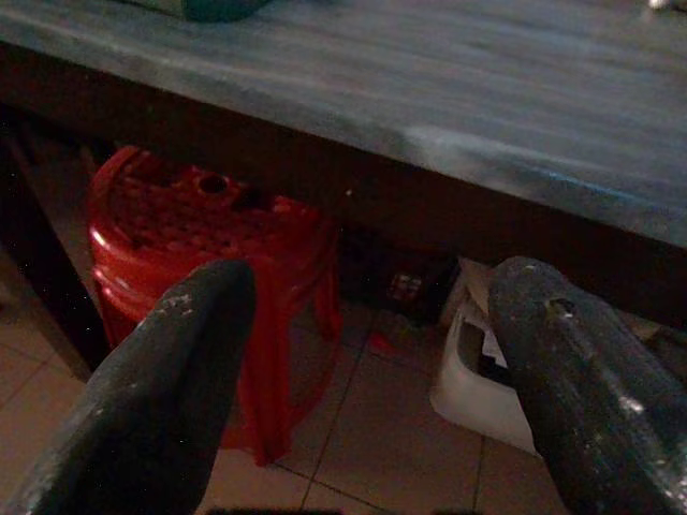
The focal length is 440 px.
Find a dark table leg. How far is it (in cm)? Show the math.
Position in the image: (29, 240)
Opposite edges: (14, 261), (58, 239)
Span in the image = sqrt((58 - 14)**2 + (261 - 239)**2) = 49 px
Physical span ~ 5.7 cm
Distance from the camera = focal length * physical span / span in the image = 440 * 5.7 / 49 = 51.2 cm
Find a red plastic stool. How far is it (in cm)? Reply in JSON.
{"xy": [165, 219], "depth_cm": 47.1}
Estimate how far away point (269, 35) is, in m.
0.241
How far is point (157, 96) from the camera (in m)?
0.228
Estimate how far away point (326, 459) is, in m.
0.763
